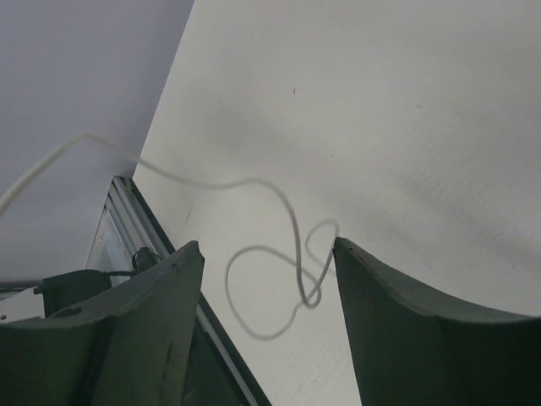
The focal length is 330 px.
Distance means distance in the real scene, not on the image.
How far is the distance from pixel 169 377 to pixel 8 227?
678mm

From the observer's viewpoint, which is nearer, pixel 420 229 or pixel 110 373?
pixel 110 373

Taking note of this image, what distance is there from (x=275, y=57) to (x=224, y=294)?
0.28m

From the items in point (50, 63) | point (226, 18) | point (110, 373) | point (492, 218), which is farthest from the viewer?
point (50, 63)

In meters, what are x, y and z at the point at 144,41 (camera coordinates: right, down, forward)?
(-0.217, -0.286, 0.562)

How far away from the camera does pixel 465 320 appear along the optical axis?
5.7cm

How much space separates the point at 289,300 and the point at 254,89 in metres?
0.24

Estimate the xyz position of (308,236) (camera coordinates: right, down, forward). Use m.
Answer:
(0.035, 0.027, 0.310)

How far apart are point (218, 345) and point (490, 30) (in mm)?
391

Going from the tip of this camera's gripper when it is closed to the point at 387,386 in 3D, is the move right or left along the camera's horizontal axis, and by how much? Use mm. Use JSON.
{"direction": "right", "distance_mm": 32}

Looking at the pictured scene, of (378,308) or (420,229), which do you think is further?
(420,229)

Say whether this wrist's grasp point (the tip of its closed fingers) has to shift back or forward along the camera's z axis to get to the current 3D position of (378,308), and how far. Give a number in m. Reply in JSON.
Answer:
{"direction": "back", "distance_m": 0.057}

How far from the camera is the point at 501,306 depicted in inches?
7.91

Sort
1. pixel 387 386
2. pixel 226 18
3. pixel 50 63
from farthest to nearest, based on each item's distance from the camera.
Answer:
1. pixel 50 63
2. pixel 226 18
3. pixel 387 386

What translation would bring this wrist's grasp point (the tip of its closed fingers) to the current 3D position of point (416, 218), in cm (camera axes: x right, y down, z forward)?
(10.8, -0.9, 9.2)

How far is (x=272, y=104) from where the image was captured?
361mm

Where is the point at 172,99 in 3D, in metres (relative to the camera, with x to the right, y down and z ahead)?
(-0.159, -0.174, 0.528)

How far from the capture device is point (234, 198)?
39.3cm

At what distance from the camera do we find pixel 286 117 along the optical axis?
345 mm

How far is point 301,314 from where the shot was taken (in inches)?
12.12

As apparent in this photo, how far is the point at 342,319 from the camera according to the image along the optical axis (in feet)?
0.91

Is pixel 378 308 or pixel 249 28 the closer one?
pixel 378 308

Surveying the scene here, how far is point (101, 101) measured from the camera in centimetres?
57.5

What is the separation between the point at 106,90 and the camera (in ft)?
1.87

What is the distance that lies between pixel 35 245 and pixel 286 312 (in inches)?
23.16

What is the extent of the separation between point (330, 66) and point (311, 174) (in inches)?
4.08

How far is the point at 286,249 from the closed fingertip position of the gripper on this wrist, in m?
0.18
